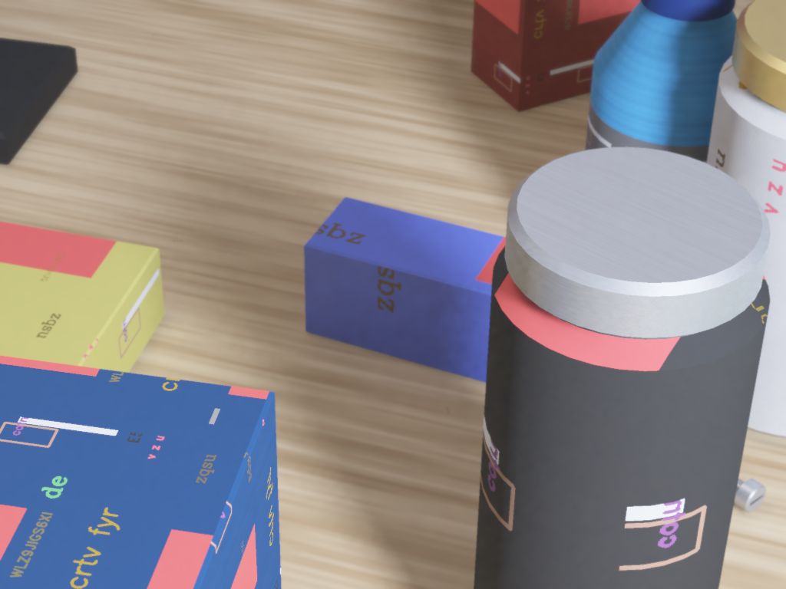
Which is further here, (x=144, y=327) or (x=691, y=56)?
(x=144, y=327)

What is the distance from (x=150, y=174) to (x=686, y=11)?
23.1 cm

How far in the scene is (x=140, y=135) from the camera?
0.689m

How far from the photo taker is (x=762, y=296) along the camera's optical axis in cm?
38.9

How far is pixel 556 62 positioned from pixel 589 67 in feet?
0.059

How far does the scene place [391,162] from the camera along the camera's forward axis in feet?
2.215

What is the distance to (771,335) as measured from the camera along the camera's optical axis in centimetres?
51.9

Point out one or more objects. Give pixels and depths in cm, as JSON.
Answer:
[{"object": "box", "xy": [402, 286], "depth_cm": 55.8}]

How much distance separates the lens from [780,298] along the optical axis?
510 mm

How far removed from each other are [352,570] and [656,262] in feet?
0.558

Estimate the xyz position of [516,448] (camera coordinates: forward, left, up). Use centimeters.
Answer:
(40.0, -2.9, -3.6)

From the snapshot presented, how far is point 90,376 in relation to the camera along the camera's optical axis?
317mm

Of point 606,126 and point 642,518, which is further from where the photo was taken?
point 606,126

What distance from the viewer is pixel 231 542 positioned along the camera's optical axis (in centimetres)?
29.5

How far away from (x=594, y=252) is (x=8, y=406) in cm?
13.0

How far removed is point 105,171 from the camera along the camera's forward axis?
66.7cm

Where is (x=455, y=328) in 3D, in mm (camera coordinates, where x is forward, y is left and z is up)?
(559, -20, -11)

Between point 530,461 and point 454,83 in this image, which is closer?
point 530,461
